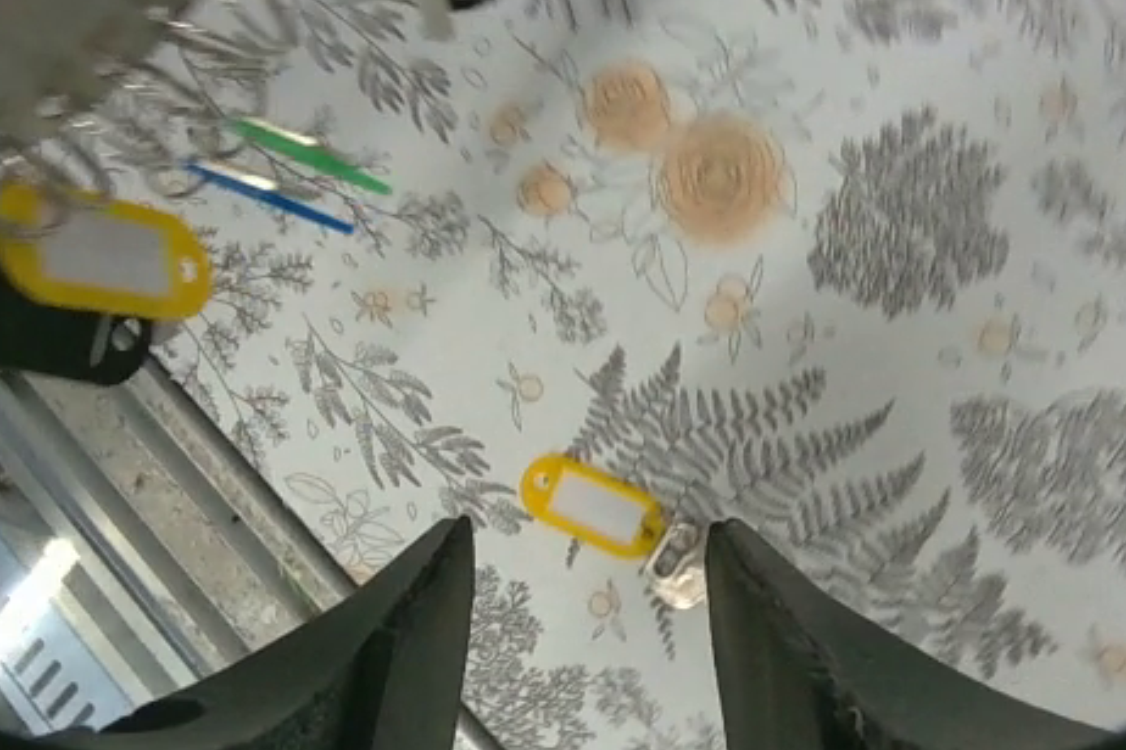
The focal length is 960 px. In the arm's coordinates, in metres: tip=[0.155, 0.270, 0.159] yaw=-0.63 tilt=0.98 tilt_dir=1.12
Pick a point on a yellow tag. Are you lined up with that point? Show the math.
Yellow tag: at (569, 495)
Spot straight below the gripper: (727, 521)
Gap right in the image: about -0.049 m
Gap up in the image: about 0.008 m
Image right, in the arm's axes = (cos(yaw), sin(yaw)) = (cos(-0.63), sin(-0.63)) = (0.808, -0.589)
Image up, in the arm's axes = (-sin(yaw), cos(yaw)) = (0.589, 0.808)
Move = gap right * image right + gap up * image up = -0.049 * (0.808, -0.589) + 0.008 * (0.589, 0.808) = (-0.035, 0.035) m
Target = tip + move = (0.155, 0.270) + (-0.035, 0.035) = (0.120, 0.305) m
Distance to move = sqrt((-0.035)^2 + 0.035^2) = 0.049 m
Lined up (within 0.02 m)? 0.049 >= 0.02, so no
